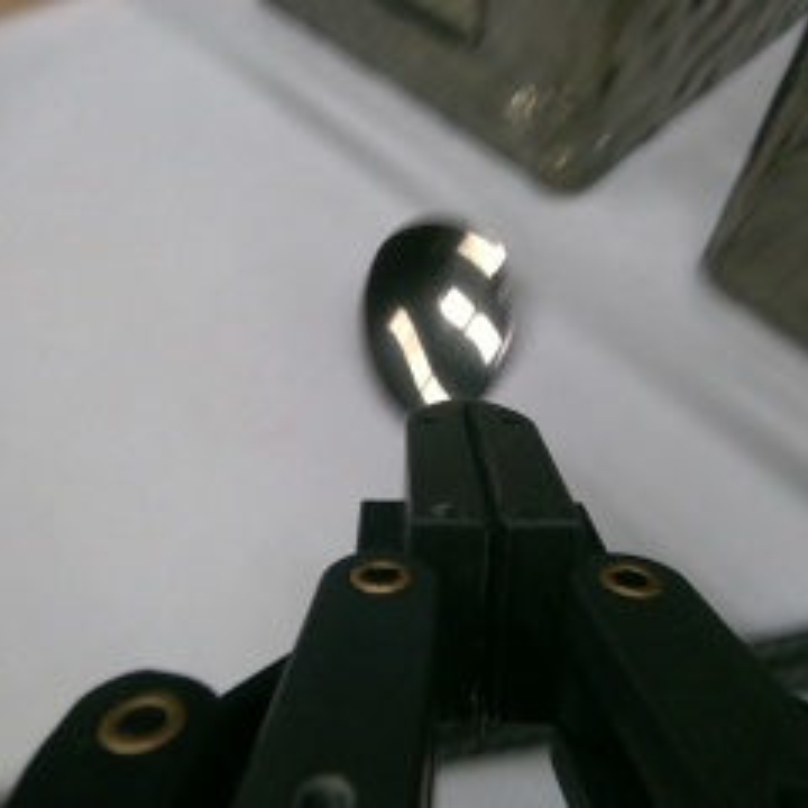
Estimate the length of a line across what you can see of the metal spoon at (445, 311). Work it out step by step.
Real span ≈ 3.5 cm
Edge pixels: (366, 320), (510, 305)
Span in pixels = √((510 − 366)² + (320 − 305)²) = 145 px
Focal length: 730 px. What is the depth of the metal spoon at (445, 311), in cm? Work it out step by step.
Distance from the camera = focal length × real span ÷ span in pixels = 730 × 3.5 ÷ 145 = 17.6 cm
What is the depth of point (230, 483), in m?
0.171
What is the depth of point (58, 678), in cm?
15.3
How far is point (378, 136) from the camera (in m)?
0.222
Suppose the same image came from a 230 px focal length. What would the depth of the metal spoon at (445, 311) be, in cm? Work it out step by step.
Distance from the camera = focal length × real span ÷ span in pixels = 230 × 3.5 ÷ 145 = 5.6 cm
